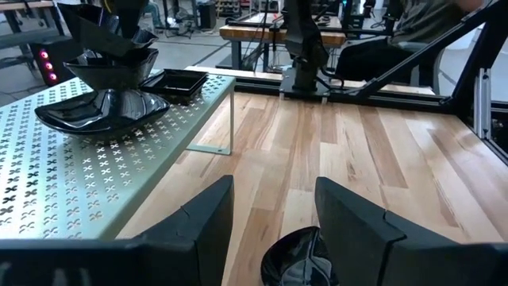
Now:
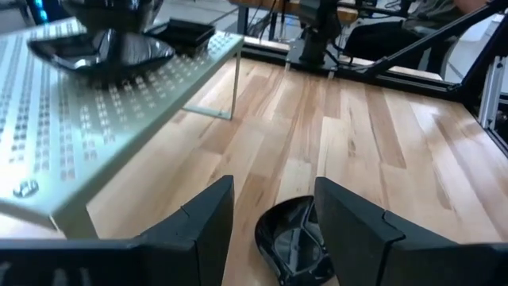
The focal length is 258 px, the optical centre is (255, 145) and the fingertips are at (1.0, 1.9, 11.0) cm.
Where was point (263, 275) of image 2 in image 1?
out of view
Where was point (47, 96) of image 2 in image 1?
[54, 158]
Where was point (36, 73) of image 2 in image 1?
[43, 136]
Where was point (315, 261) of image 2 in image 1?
out of view
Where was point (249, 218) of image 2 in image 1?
[255, 254]
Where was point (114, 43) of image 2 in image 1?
[114, 102]
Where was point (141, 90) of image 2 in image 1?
[141, 142]
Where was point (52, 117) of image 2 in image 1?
[59, 179]
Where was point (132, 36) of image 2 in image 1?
[129, 94]
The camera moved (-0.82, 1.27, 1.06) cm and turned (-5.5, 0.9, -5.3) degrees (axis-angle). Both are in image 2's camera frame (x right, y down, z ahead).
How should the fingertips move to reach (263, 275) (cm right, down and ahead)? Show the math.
Match in image 1: out of view, so can't triangulate
Estimated depth ~ 23.8 cm
Right of the camera = (x - centre x) * depth / focal length = (263 - 255) * 23.8 / 258 = 0.7 cm
Down from the camera = (y - centre y) * depth / focal length = (275 - 145) * 23.8 / 258 = 12.0 cm
Offset = (right, down, depth) - fingertips = (0.7, 12.0, 23.8) - (1.0, 1.9, 11.0) = (-0.3, 10.1, 12.8) cm
Is that point where the fingertips would close? no
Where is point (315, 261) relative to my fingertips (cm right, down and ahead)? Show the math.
Match in image 1: out of view, so can't triangulate
Estimated depth ~ 23.2 cm
Right of the camera ~ 5.4 cm
Down from the camera ~ 10.6 cm
Offset = (right, down, depth) - fingertips = (5.4, 10.6, 23.2) - (1.0, 1.9, 11.0) = (4.4, 8.7, 12.2) cm
Is that point where the fingertips would close? no
